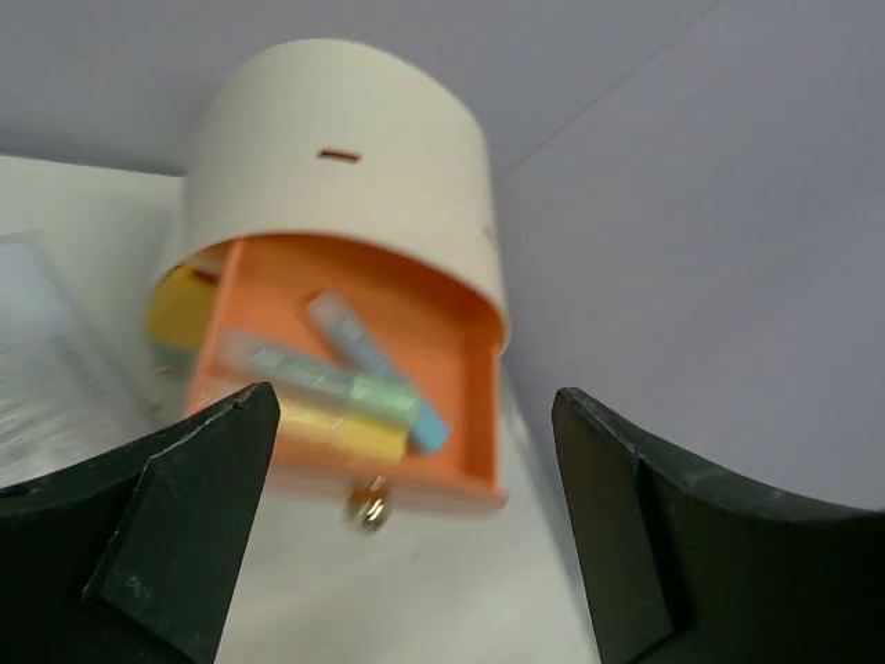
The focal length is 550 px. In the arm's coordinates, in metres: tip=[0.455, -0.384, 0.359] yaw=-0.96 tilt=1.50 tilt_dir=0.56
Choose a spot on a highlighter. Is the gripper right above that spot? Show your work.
Highlighter: pixel (329, 311)
Spot straight below the gripper: (138, 574)
Error right in the image ≈ 0.030 m
Error up in the image ≈ 0.122 m
Image right, in the arm's axes = (cos(yaw), sin(yaw)) = (cos(-0.96), sin(-0.96)) = (0.574, -0.819)
Image up, in the arm's axes = (-sin(yaw), cos(yaw)) = (0.819, 0.574)
Move = error right * image right + error up * image up = 0.030 * (0.574, -0.819) + 0.122 * (0.819, 0.574) = (0.117, 0.045) m
Target = tip + move = (0.455, -0.384) + (0.117, 0.045) = (0.572, -0.339) m
Length of the move = sqrt(0.117^2 + 0.045^2) = 0.125 m
Lined up (within 0.02 m)? 0.125 >= 0.02, so no
